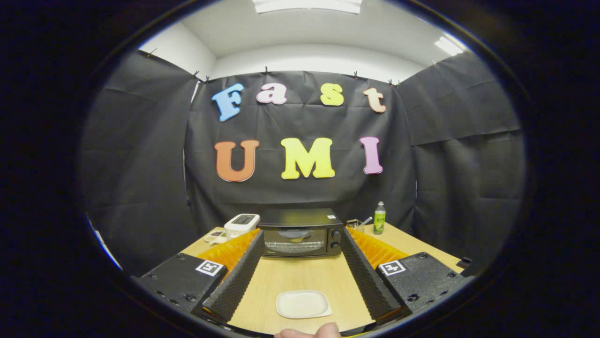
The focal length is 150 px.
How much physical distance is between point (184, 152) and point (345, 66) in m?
1.623

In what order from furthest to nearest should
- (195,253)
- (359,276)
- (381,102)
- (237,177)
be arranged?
(381,102) → (237,177) → (195,253) → (359,276)

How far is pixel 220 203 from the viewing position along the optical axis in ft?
2.888

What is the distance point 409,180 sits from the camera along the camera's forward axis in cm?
96.8

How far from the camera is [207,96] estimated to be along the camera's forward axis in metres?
0.886

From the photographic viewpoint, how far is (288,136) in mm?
980

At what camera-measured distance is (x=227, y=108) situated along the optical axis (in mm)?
927

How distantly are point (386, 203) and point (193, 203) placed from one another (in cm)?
142.5

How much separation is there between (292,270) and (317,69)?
1.570m

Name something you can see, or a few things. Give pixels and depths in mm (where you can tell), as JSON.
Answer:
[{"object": "wooden table", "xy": [300, 277], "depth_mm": 400}, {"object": "green bottle", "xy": [378, 218], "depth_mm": 690}, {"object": "black toaster oven", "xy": [300, 233], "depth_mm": 508}, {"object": "white appliance", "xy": [241, 225], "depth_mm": 555}, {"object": "white square plate", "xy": [303, 303]}]

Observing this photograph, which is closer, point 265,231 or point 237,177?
point 265,231

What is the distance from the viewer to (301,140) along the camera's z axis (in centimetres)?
98.7

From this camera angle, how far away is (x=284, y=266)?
0.472m

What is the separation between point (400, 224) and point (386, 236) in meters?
0.466

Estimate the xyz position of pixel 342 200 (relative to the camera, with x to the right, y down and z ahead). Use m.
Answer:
(0.252, 0.217, 0.951)

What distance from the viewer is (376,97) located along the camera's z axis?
3.352 feet

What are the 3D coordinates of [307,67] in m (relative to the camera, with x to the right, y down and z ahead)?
(0.030, -1.056, 1.022)

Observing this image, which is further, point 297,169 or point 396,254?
point 297,169
